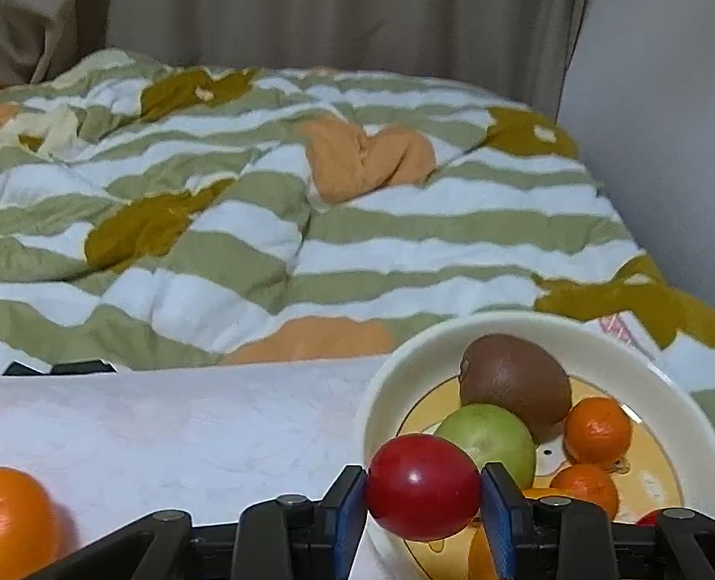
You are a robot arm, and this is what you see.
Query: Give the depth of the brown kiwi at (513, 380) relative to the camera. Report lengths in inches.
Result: 10.7
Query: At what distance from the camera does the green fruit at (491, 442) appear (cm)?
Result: 22.9
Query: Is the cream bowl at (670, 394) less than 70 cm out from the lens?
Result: yes
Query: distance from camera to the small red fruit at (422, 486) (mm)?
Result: 135
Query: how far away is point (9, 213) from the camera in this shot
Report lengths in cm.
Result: 70.8
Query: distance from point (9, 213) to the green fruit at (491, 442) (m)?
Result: 0.766
